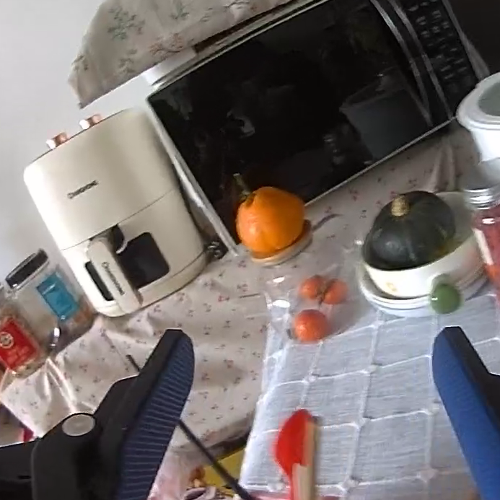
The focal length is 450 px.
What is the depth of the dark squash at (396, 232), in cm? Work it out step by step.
True size ≈ 10.6 cm
Endpoints: (364, 241), (454, 219)
Apparent size = √((454 - 364)² + (241 - 219)²) = 93 px
Depth = focal length · true size / apparent size = 450 · 10.6 / 93 = 51.3 cm
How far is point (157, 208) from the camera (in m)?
0.644
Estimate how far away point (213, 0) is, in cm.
49.3
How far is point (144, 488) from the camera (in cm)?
7.3
